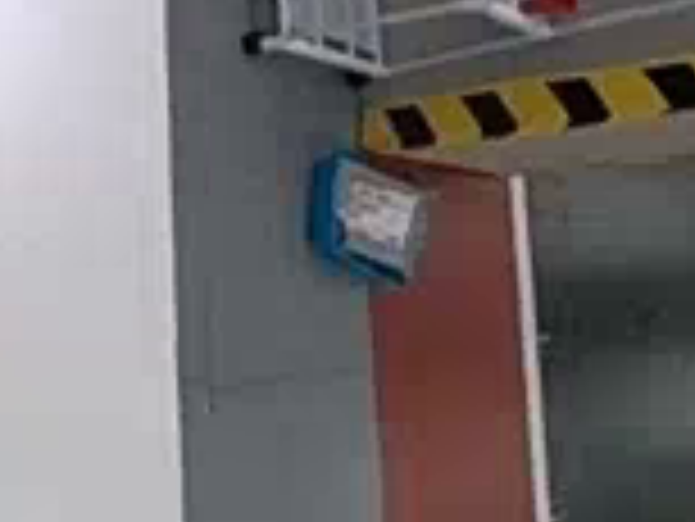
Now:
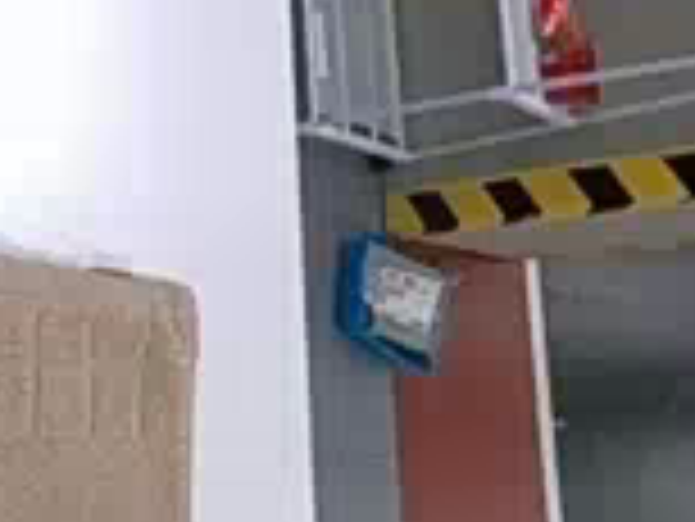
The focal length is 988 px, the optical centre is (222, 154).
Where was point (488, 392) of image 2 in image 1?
[469, 307]
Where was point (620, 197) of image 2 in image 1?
[596, 110]
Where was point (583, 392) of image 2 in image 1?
[571, 305]
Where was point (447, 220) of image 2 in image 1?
[425, 134]
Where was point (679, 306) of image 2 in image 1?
[671, 220]
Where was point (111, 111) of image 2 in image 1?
out of view
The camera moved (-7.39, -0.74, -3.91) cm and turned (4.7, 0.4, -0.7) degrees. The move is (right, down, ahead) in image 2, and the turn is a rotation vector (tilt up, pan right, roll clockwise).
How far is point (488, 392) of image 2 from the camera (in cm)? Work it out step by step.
In image 1: (469, 307)
Lens distortion: small
Without the rotation = (469, 307) rotated by (-4.7, -0.4, 0.7) degrees = (463, 394)
Shift in x = 463 - 488 = -25 px
Pixels from centre = 463 - 222 = 241 px
Depth = (focal length · move right - pixels from centre · move ahead) / shift = (988 · (-7.39) - 241 · (-3.91)) / (-25) = (-7301.32 - (-942.31)) / (-25) = -6359.01 / (-25) = 254.4 cm
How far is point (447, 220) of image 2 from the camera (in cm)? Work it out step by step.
In image 1: (425, 134)
Lens distortion: small
Without the rotation = (425, 134) rotated by (-4.7, -0.4, 0.7) degrees = (418, 218)
Shift in x = 418 - 447 = -29 px
Pixels from centre = 418 - 222 = 196 px
Depth = (focal length · move right - pixels from centre · move ahead) / shift = (988 · (-7.39) - 196 · (-3.91)) / (-29) = (-7301.32 - (-766.36)) / (-29) = -6534.96 / (-29) = 225.3 cm
